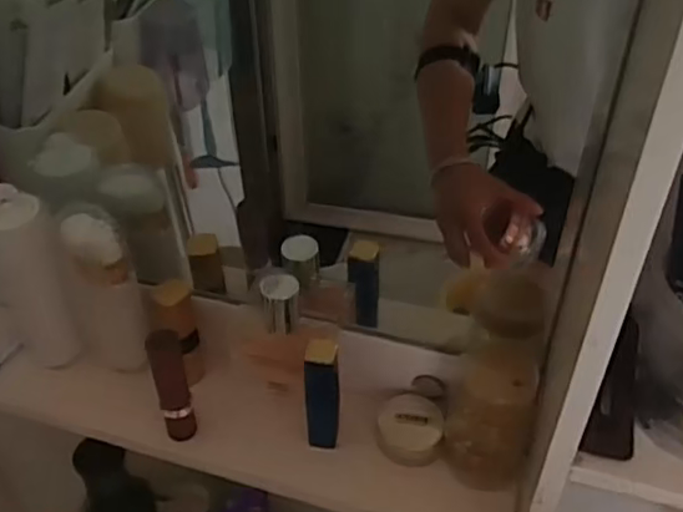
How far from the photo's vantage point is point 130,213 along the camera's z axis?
17.67 inches

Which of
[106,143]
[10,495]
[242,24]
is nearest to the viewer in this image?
[106,143]

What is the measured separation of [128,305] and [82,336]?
0.184 ft

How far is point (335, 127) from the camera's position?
2.005 metres

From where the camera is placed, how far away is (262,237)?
2.154 metres

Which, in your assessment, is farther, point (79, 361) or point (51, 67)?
point (51, 67)

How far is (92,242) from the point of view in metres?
0.411

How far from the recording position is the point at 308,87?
191.4 cm

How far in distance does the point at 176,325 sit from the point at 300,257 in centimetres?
9.6

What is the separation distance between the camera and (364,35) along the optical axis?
186.7cm

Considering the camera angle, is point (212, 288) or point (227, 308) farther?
point (212, 288)

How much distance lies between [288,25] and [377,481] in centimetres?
153.5

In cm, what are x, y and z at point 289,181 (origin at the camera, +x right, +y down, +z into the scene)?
(-15.4, -22.2, 209.6)

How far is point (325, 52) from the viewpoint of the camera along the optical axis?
1.870m

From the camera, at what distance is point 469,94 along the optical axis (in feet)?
2.770

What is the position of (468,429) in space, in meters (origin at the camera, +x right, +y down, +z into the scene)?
(0.070, 0.097, 0.404)

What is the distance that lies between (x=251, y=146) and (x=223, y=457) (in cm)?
163.6

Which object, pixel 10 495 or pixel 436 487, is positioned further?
pixel 10 495

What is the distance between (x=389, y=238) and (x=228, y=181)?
3.686 ft

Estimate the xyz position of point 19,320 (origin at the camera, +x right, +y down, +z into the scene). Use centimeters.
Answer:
(-22.0, 4.4, 48.1)

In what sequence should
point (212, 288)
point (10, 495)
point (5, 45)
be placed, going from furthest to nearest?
1. point (10, 495)
2. point (5, 45)
3. point (212, 288)

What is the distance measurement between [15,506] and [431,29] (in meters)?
0.737

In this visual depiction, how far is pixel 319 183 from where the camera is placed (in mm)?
2096
